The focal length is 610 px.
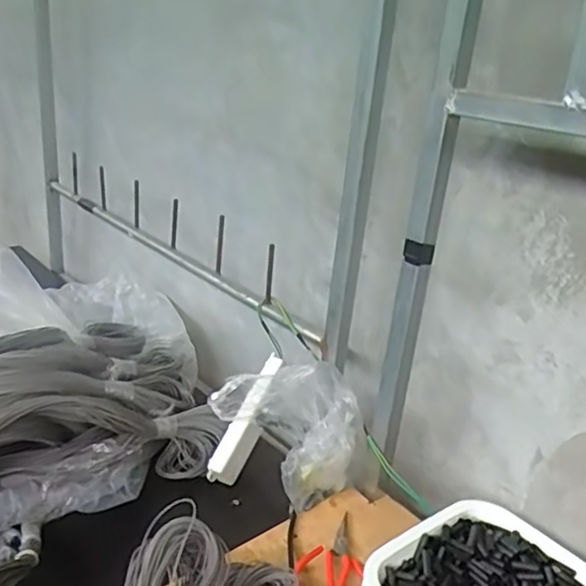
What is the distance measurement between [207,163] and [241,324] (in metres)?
0.329

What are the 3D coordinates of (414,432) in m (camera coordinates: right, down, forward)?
(0.169, 0.194, 0.852)

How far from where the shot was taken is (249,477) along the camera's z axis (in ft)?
2.872

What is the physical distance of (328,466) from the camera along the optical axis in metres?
0.779

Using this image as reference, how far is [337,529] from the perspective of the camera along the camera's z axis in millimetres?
758

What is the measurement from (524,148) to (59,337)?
0.702m

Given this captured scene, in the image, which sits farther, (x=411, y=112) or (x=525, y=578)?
(x=411, y=112)

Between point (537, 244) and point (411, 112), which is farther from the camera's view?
point (411, 112)

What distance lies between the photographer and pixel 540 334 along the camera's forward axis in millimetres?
688

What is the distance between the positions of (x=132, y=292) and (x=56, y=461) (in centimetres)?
34.3

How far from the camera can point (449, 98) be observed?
2.002 ft

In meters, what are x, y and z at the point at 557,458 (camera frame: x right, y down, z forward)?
(0.300, 0.188, 0.697)

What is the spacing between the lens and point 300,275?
1022 millimetres

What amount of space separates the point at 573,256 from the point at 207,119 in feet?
2.458

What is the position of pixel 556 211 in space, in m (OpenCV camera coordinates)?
(0.281, -0.087, 0.655)

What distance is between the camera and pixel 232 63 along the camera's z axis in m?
1.092

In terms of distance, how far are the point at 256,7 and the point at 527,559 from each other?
2.811 ft

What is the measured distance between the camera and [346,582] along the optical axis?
67.1cm

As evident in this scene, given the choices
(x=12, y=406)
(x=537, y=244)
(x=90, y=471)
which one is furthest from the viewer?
(x=90, y=471)

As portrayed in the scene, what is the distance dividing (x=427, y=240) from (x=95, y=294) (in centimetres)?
70.2

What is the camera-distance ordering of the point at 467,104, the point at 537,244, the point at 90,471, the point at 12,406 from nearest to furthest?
the point at 467,104 → the point at 537,244 → the point at 12,406 → the point at 90,471

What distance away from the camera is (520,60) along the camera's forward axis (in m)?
0.665
